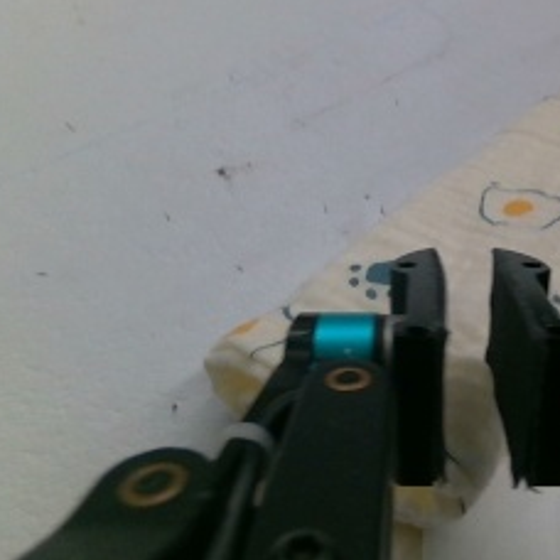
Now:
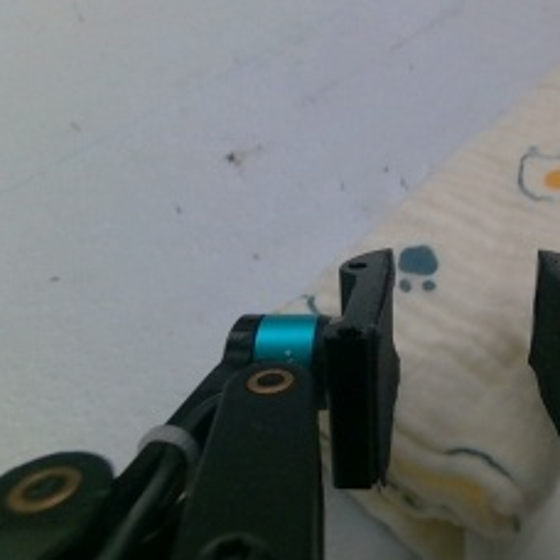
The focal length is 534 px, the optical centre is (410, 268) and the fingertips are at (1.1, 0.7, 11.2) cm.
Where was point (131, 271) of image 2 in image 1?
[118, 272]
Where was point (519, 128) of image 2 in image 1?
[484, 166]
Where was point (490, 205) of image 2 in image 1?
[452, 228]
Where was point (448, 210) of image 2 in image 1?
[413, 232]
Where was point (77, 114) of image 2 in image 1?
[72, 115]
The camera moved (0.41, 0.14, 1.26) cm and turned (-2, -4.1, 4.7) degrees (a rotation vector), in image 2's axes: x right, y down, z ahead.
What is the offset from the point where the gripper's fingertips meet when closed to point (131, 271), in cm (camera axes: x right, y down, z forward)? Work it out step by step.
In image 1: (118, 272)
Lens distortion: small
Without the rotation = (118, 272) rotated by (2, 4.1, -4.7) degrees = (166, 275)
Disparity in x = 166 - 131 = 35 px
Pixels from centre = 166 - 410 = -244 px
Depth = (focal length * move right - pixels from centre * move ahead) / disparity = (534 * 0.41 - (-244) * 1.26) / 35 = (218.94 - (-307.44)) / 35 = 526.38 / 35 = 15.0 cm
Right of the camera = (x - centre x) * depth / focal length = (131 - 410) * 15.0 / 534 = -7.8 cm
Down from the camera = (y - centre y) * depth / focal length = (271 - 268) * 15.0 / 534 = 0.1 cm
Offset = (right, down, depth) - fingertips = (-7.8, 0.1, 15.0) - (1.1, 0.7, 11.2) = (-8.9, -0.6, 3.8) cm
Between the fingers? no
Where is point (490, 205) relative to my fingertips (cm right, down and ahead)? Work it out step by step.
In image 1: (452, 228)
Lens distortion: small
Without the rotation = (452, 228) rotated by (2, 4.1, -4.7) degrees = (487, 204)
Disparity in x = 487 - 490 = -3 px, too small to triangulate
Depth: about 15.2 cm
Right of the camera = (x - centre x) * depth / focal length = (490 - 410) * 15.2 / 534 = 2.3 cm
Down from the camera = (y - centre y) * depth / focal length = (205 - 268) * 15.2 / 534 = -1.8 cm
Offset = (right, down, depth) - fingertips = (2.3, -1.8, 15.2) - (1.1, 0.7, 11.2) = (1.2, -2.5, 4.0) cm
Between the fingers? no
